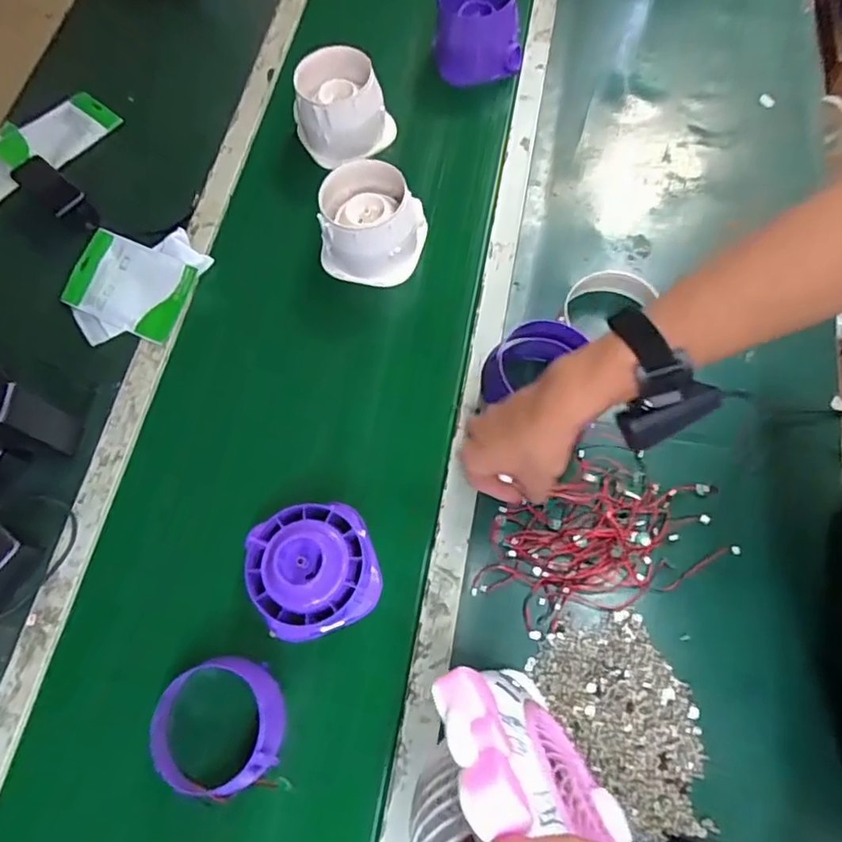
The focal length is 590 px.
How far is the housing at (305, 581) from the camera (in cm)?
65.0
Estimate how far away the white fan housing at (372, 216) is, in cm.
80.5
